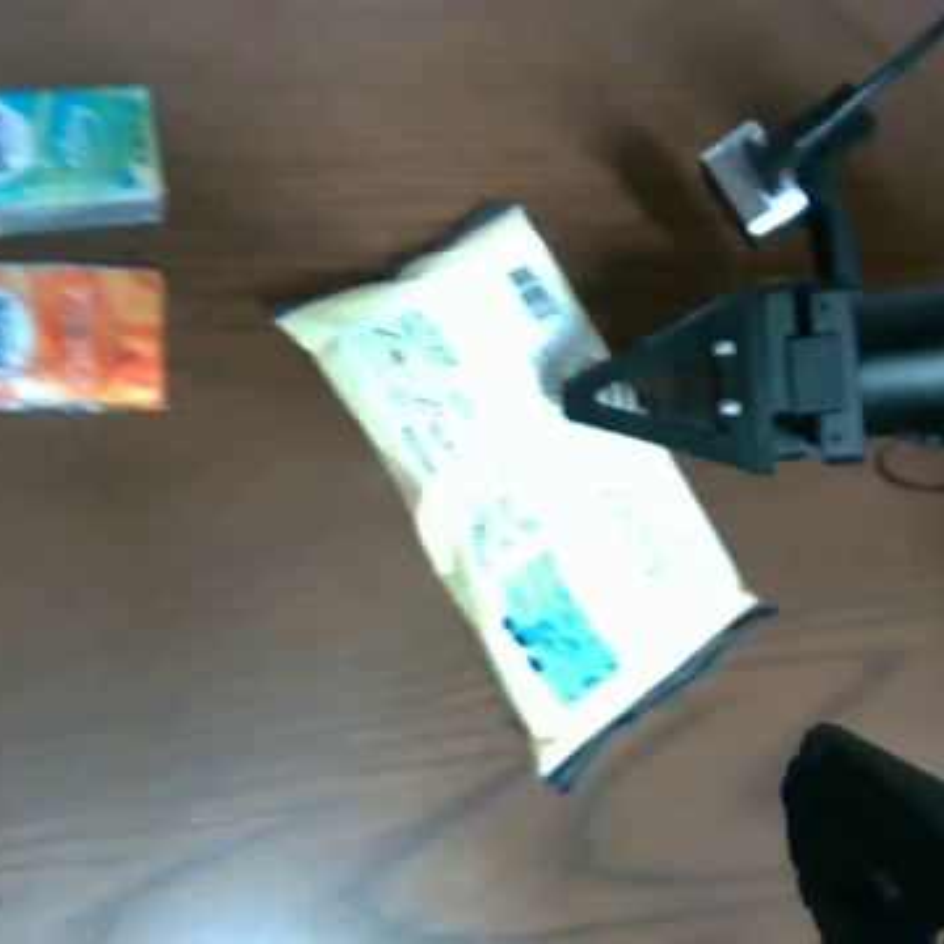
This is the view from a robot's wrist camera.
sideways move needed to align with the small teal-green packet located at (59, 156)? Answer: left 0.121 metres
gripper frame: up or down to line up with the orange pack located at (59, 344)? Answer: down
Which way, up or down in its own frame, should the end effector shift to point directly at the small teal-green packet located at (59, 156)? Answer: up
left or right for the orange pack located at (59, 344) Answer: left
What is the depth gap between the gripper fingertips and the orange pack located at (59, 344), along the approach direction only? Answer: about 0.240 metres
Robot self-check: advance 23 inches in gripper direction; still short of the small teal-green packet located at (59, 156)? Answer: nope
